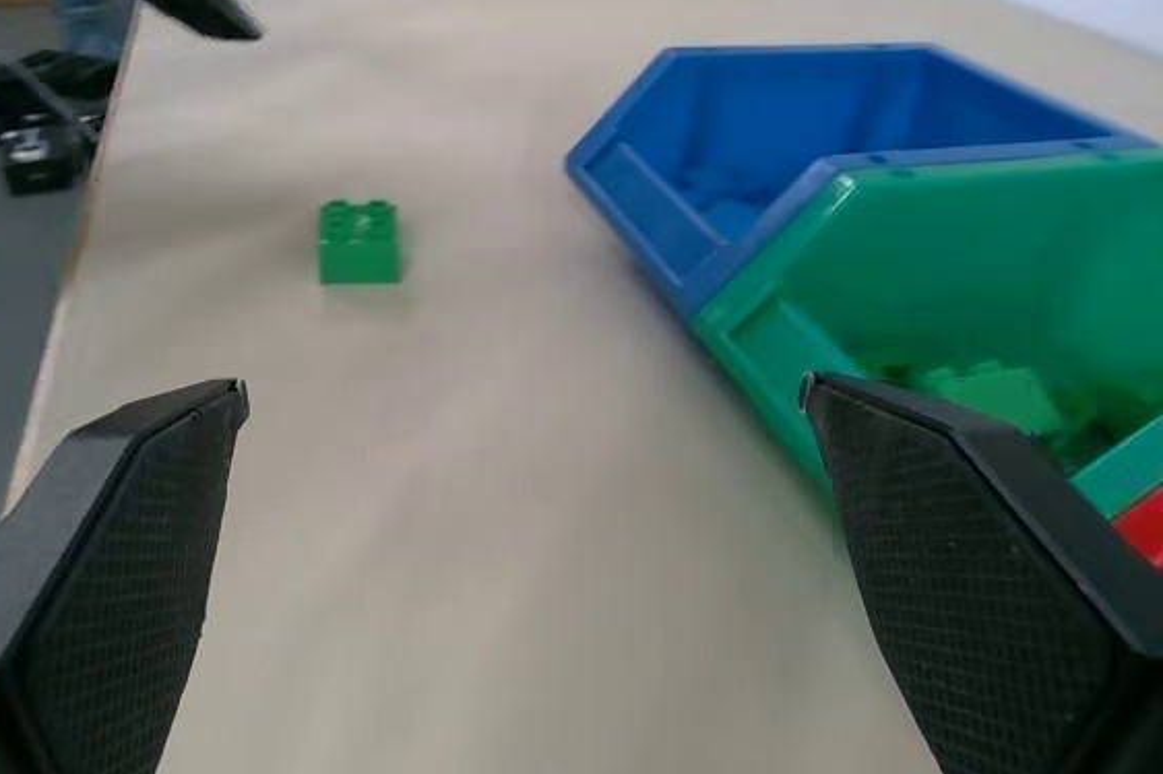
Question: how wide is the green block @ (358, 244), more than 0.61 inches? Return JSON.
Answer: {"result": true}

